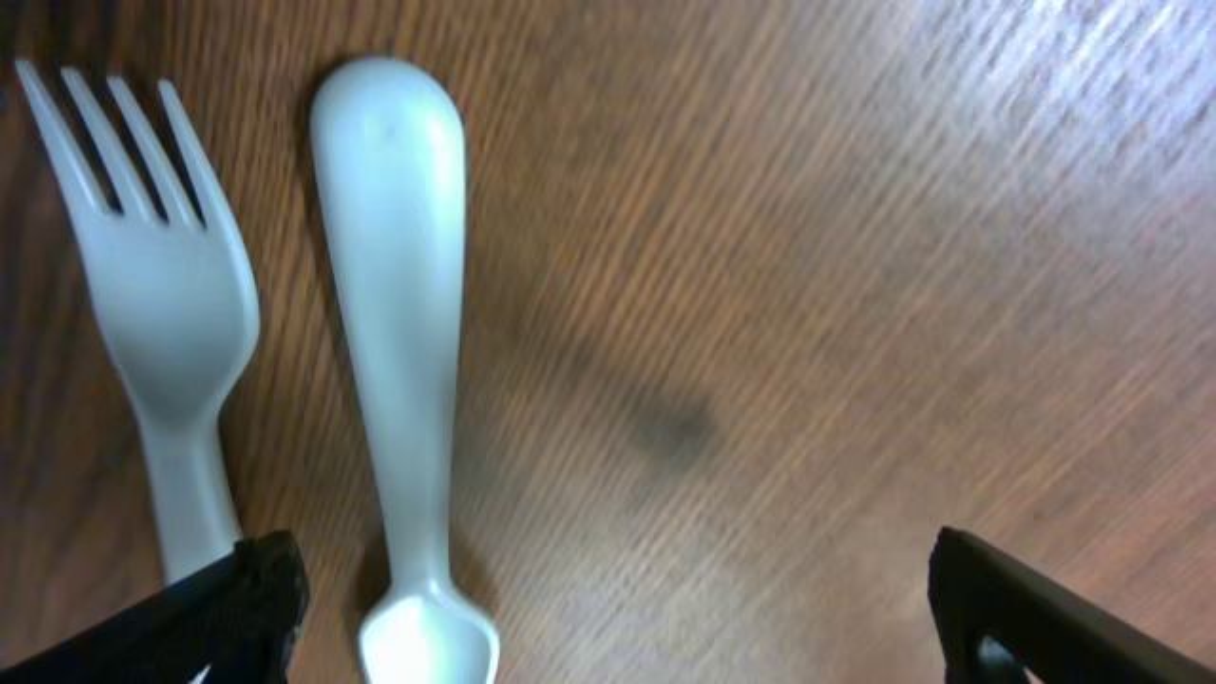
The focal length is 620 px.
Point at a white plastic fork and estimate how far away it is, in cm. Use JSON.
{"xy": [166, 265], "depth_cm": 9.7}
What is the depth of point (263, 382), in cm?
11.5
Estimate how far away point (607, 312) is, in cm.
11.3
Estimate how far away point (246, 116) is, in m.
0.092
